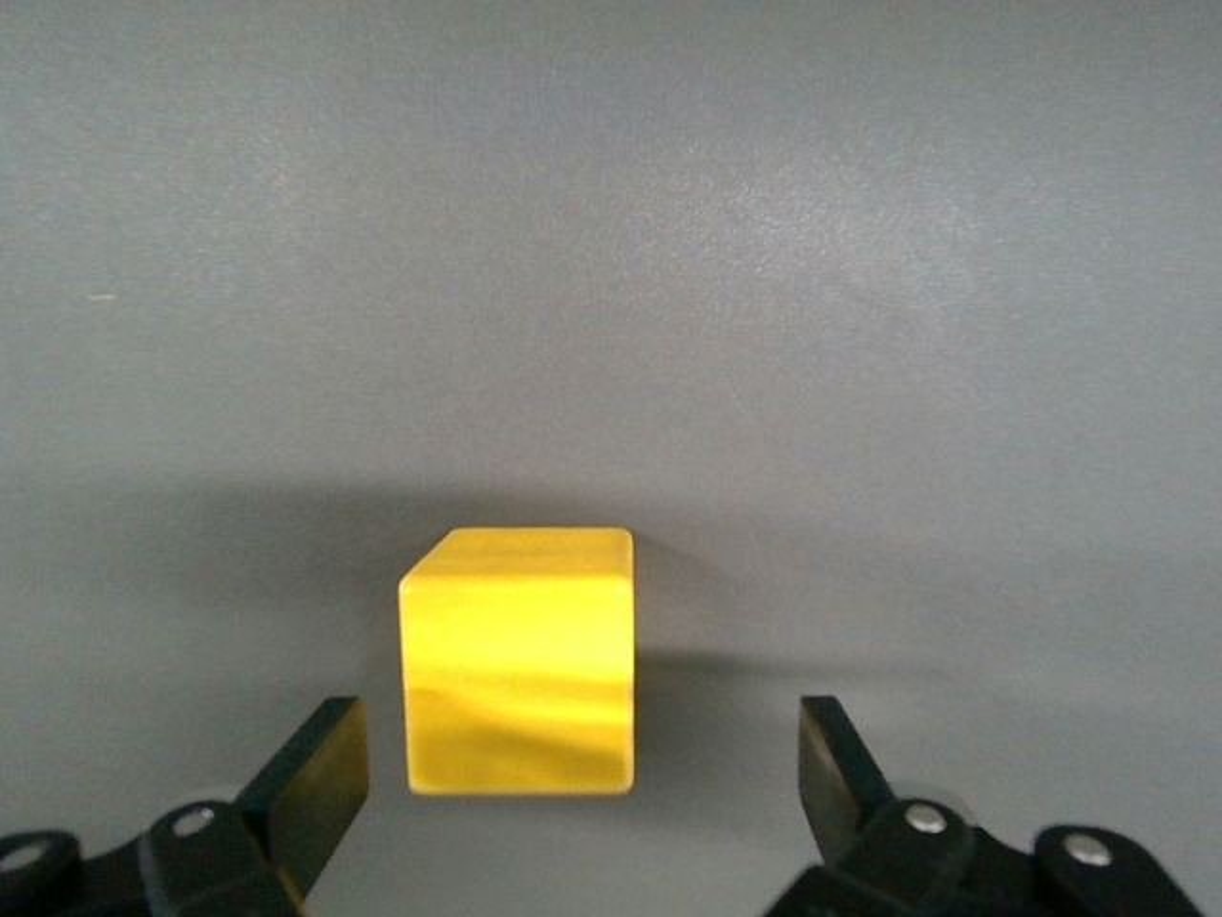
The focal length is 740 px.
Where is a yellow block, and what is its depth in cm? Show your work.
Position in the image: (516, 616)
Endpoints: (403, 661), (632, 661)
Size in pixels = 632 − 403 = 229 px
Physical size ≈ 4.6 cm
Distance = focal length × physical size ÷ size in pixels = 740 × 4.6 ÷ 229 = 14.9 cm
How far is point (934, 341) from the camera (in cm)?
20.1
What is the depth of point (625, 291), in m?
0.198
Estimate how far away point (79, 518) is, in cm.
20.4
